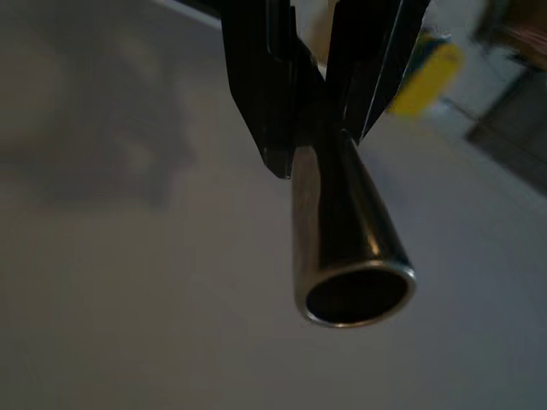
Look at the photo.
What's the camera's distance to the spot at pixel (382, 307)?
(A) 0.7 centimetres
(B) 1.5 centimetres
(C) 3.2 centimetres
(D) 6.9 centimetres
D

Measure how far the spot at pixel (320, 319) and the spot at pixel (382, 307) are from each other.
1.3 centimetres

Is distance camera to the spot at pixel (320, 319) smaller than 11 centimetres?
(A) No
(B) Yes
B

